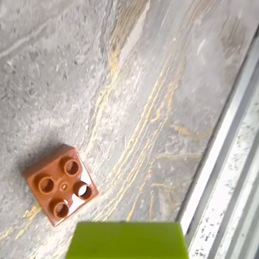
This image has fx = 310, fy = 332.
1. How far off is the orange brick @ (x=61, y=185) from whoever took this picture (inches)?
7.1 inches
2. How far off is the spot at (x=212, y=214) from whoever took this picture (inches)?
10.2 inches
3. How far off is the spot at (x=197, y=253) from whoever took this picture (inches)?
9.9 inches
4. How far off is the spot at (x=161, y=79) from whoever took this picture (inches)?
9.1 inches
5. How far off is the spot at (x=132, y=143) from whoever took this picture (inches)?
8.7 inches
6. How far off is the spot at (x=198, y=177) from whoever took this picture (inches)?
9.9 inches
